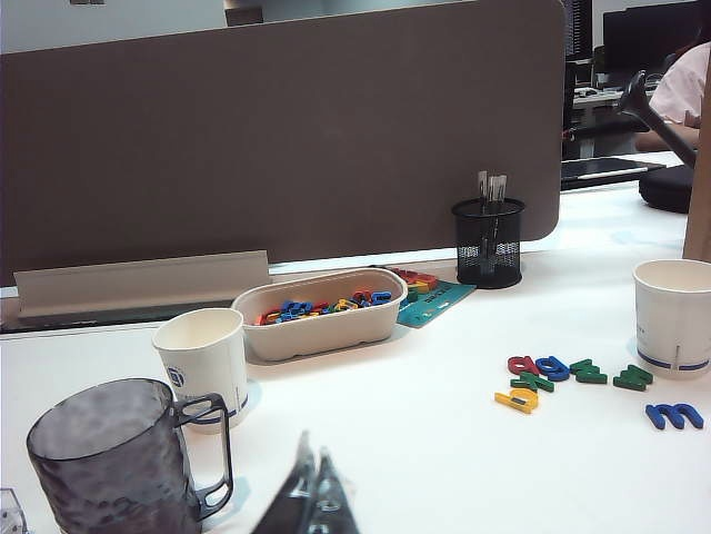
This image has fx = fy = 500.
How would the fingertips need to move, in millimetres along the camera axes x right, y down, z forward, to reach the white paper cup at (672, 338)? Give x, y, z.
(263, 23, 320)

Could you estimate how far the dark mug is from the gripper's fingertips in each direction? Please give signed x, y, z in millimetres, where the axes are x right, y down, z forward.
(-120, 57, 162)

